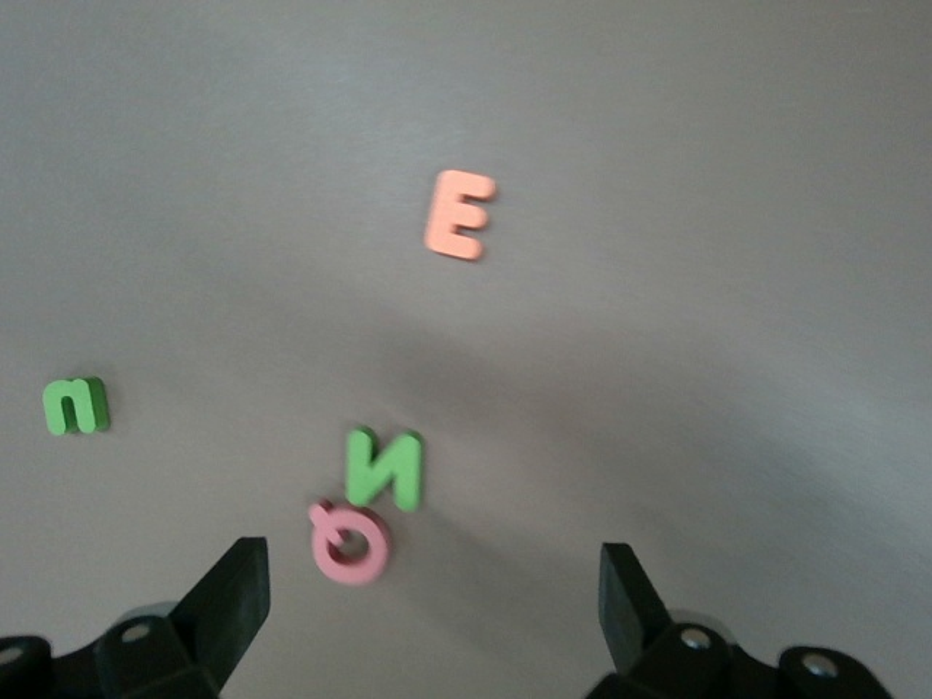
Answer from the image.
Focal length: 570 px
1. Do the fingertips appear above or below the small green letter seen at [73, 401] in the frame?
below
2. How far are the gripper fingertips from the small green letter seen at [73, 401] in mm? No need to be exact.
185
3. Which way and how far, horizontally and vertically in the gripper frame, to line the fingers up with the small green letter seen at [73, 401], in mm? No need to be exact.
162 to the left and 35 up
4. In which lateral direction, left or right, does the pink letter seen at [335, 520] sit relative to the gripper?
left
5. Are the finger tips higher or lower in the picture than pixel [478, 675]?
higher
